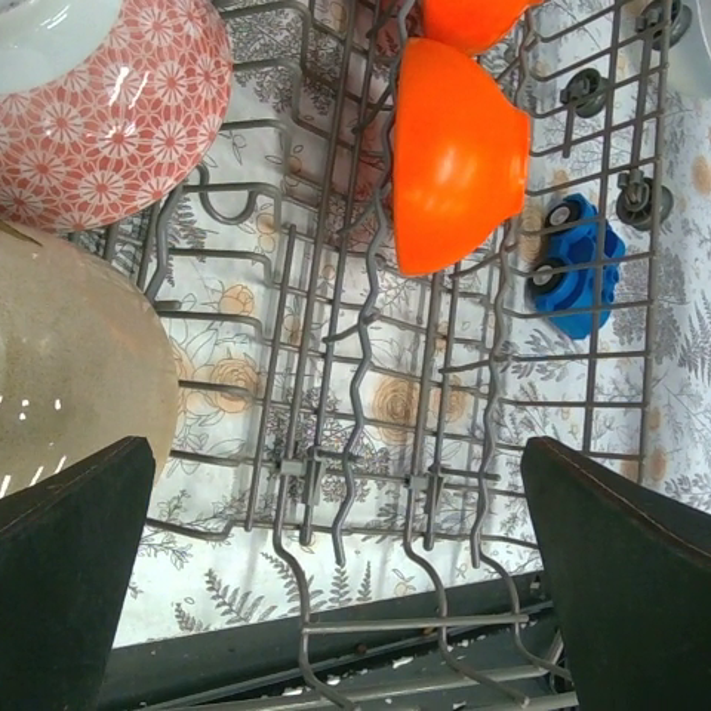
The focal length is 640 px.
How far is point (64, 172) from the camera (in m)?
0.191
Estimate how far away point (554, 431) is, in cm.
45.7
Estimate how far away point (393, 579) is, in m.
0.361
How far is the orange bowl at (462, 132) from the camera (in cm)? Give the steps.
Actual size: about 9.1 cm
Edge pixels: (462, 54), (462, 258)
Apparent size = 258 - 54 = 204 px
Depth = focal length * actual size / apparent size = 640 * 9.1 / 204 = 28.5 cm
